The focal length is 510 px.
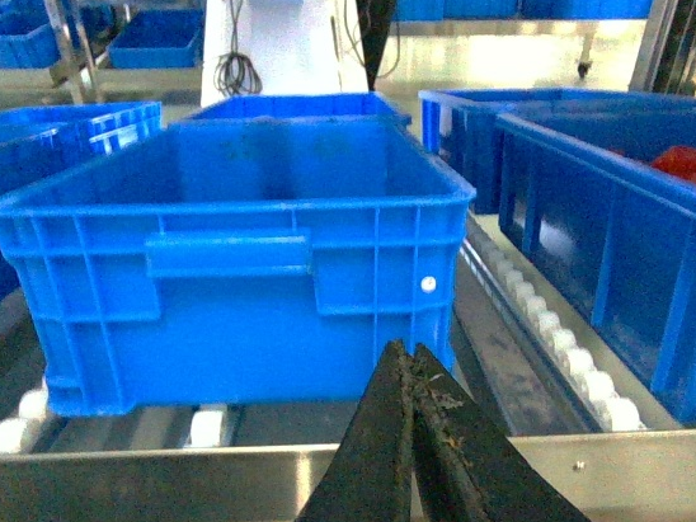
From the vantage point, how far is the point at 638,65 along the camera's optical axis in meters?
1.05

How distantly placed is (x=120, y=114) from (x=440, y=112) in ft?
1.93

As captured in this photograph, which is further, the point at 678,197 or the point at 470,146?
the point at 470,146

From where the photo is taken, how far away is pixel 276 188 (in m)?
0.73

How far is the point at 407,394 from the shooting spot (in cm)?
8.2

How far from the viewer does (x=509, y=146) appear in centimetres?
69.8

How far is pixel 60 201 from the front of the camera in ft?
1.31

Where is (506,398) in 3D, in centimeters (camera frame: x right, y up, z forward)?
(12.1, -10.5, 38.6)

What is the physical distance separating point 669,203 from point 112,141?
85.7 centimetres

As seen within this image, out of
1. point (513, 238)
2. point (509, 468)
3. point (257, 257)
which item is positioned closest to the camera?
point (509, 468)

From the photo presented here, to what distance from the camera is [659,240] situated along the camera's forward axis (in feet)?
1.23

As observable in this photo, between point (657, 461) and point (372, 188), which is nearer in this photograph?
point (657, 461)

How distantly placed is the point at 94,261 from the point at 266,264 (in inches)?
4.45

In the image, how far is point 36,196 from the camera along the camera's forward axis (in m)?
0.37

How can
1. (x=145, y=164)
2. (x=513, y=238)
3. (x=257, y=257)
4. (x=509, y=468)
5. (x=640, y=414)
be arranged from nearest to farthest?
1. (x=509, y=468)
2. (x=257, y=257)
3. (x=640, y=414)
4. (x=145, y=164)
5. (x=513, y=238)

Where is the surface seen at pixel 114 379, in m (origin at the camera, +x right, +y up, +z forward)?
(-0.163, -0.083, 0.350)

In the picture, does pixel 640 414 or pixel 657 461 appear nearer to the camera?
pixel 657 461

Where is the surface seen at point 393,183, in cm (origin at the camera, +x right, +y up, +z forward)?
(5.8, 10.0, 66.3)

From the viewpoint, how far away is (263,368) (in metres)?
0.36

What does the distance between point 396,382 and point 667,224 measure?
1.173ft

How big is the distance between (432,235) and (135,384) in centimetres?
23.5

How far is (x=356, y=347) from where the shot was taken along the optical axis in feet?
1.16

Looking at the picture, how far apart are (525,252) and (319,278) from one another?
0.41 m
